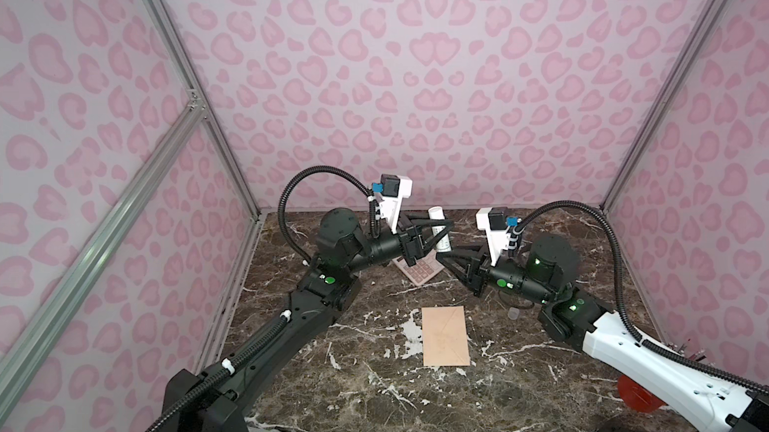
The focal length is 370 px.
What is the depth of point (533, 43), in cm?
88.4
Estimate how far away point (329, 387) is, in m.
0.863
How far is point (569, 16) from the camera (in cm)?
83.3
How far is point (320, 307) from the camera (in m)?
0.536
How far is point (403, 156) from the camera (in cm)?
112.2
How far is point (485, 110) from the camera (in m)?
1.008
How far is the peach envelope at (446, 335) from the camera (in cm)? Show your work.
Edge pixels: (445, 305), (447, 365)
True size: about 16.2 cm
Size in pixels = sqrt((447 - 445)^2 + (365 - 305)^2) = 60 px
Distance from the camera = focal length * true size / size in pixels = 370 * 16.2 / 60 = 99.9 cm
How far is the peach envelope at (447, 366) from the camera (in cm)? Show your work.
Edge pixels: (424, 366), (470, 366)
True size: about 11.1 cm
Size in pixels = 470 - 424 = 46 px
Distance from the camera = focal length * true size / size in pixels = 370 * 11.1 / 46 = 89.3 cm
